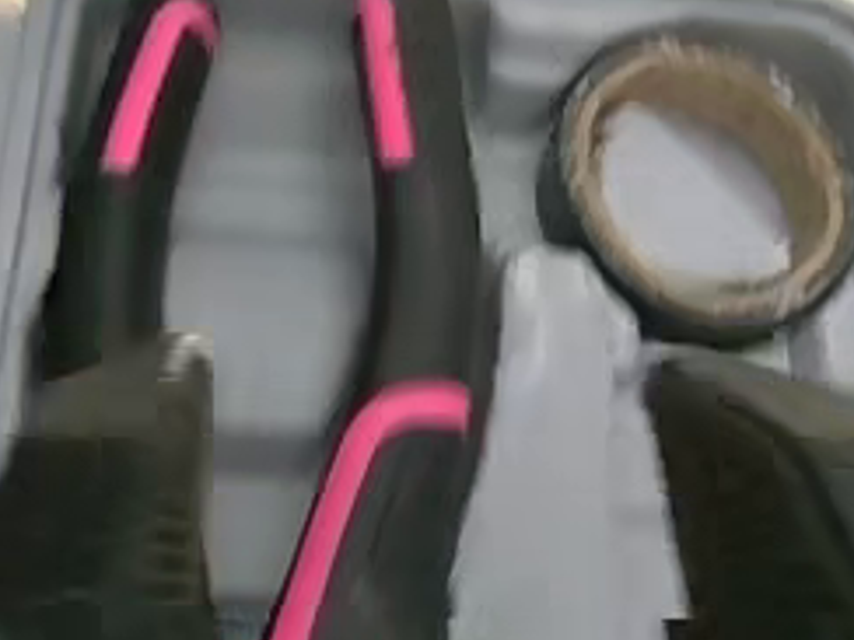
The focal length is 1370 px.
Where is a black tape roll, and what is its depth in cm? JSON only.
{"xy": [670, 75], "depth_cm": 18.7}
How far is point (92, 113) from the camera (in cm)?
18.0
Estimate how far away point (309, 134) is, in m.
0.189
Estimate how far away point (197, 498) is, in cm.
7.8
